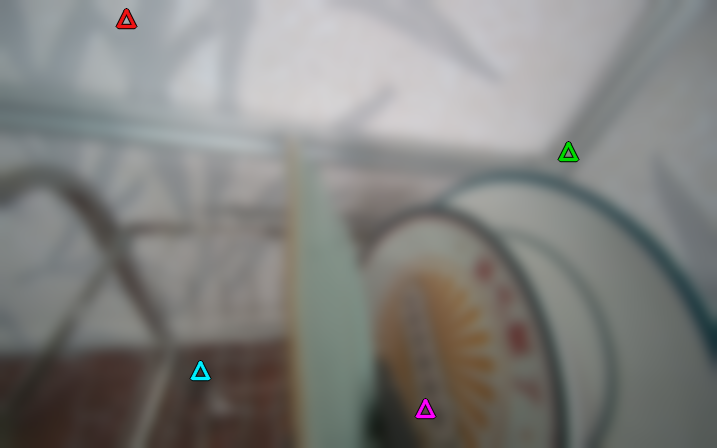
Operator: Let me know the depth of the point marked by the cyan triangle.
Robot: 0.438 meters.
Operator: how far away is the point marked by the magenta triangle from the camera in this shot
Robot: 0.147 meters.
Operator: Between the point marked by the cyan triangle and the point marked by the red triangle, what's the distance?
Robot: 0.464 meters.
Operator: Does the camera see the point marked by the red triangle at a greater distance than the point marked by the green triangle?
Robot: No.
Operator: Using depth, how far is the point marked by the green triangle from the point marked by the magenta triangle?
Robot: 0.375 meters.
